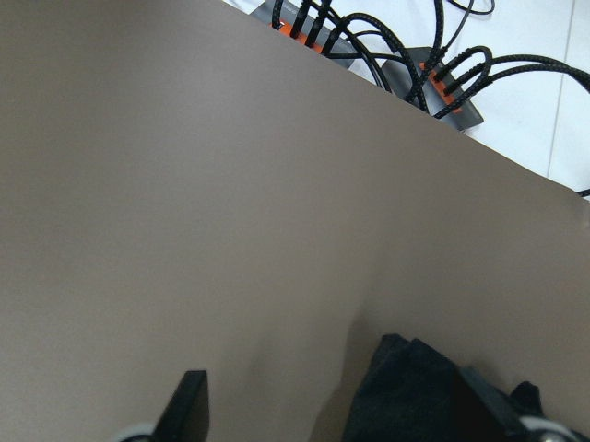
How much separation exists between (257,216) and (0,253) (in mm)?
128

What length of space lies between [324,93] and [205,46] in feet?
0.271

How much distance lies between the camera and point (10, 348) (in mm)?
189

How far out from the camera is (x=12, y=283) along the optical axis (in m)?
0.200

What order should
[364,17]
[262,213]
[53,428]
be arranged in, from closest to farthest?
[53,428] < [262,213] < [364,17]

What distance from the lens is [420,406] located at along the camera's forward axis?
23.1 cm

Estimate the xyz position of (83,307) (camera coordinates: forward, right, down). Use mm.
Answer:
(205, -101, 40)

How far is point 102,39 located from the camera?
0.255 metres

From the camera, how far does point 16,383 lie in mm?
185

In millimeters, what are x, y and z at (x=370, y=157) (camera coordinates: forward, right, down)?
(284, 49, -43)

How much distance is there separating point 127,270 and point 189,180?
0.196 feet

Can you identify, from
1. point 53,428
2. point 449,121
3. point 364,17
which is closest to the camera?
point 53,428

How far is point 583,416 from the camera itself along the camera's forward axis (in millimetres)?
263

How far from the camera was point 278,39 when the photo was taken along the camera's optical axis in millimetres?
292

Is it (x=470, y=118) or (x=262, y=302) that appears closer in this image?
(x=262, y=302)

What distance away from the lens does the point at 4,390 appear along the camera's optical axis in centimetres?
18.3

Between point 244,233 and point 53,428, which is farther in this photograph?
point 244,233

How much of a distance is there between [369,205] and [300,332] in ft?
0.303

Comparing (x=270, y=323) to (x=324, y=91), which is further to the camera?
(x=324, y=91)

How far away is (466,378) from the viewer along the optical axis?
0.136m

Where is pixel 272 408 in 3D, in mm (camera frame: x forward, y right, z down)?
(212, -11, 92)

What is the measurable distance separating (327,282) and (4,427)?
165 mm

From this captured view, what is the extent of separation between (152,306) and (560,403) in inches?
9.81
